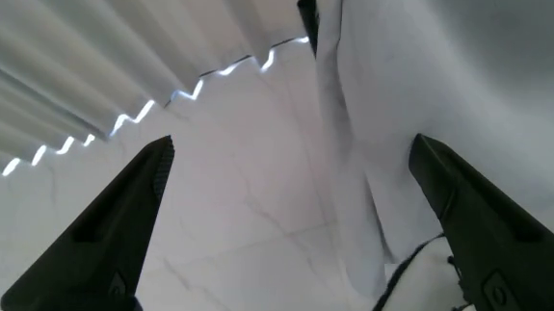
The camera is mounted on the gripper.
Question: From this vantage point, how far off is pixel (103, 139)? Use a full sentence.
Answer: Relative to the camera, pixel (103, 139) sits at a depth of 1.632 meters.

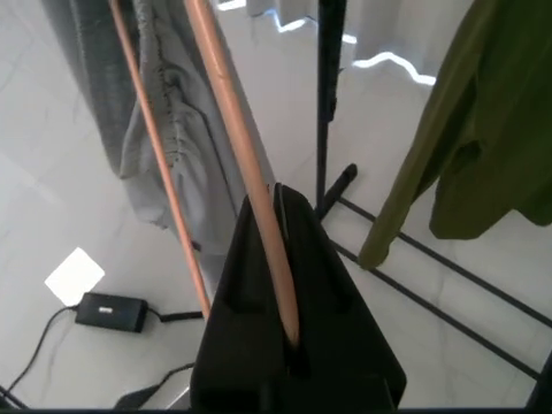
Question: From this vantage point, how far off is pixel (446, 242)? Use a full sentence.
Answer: Relative to the camera, pixel (446, 242) sits at a depth of 1.166 meters.

